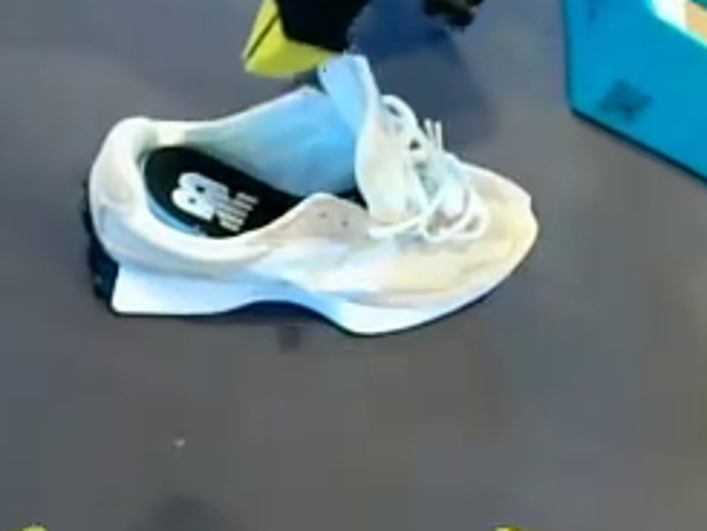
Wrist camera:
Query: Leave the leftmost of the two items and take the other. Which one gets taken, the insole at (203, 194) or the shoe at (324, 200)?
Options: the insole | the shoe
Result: the shoe
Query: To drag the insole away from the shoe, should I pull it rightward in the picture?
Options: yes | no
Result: no
